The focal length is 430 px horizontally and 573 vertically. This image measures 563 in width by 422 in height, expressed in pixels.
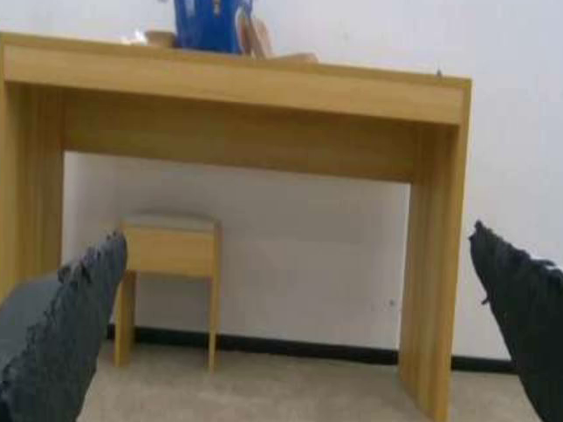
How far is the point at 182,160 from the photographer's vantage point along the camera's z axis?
5.269ft

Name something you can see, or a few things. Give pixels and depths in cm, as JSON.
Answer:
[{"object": "wooden bench", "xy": [170, 250], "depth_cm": 145.0}]

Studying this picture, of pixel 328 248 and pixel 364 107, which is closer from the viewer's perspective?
pixel 364 107

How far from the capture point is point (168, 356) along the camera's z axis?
1.57 m

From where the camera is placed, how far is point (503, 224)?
1.74m

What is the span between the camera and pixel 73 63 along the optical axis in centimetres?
126.6

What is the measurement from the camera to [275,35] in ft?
5.67

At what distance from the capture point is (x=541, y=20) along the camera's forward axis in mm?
1750

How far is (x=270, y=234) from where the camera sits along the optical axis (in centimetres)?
173.3

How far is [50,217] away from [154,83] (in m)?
0.60

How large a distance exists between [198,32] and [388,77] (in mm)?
586

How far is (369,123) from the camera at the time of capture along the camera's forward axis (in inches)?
63.64

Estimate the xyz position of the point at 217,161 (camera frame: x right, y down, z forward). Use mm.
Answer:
(-241, -137, 1607)

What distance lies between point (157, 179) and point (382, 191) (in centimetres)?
91.5

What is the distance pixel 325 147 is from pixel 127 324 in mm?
894

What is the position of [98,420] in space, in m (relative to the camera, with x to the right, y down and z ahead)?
(-0.493, 0.423, 1.095)

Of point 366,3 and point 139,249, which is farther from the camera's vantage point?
point 366,3
